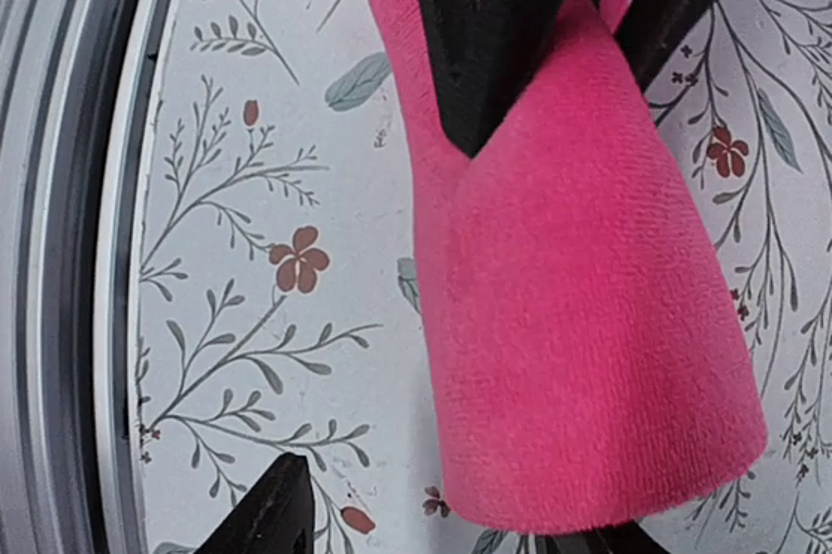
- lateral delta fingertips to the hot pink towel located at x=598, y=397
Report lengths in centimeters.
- 2.3 centimeters right
